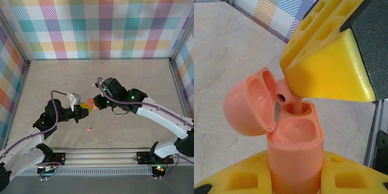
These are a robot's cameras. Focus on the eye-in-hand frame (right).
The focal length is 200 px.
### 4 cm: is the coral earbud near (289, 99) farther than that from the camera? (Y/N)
Y.

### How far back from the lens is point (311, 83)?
8.8 cm.

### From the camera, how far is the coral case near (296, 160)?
6.3 cm.

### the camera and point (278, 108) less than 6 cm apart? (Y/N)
N.

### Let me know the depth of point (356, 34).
6.7 cm.

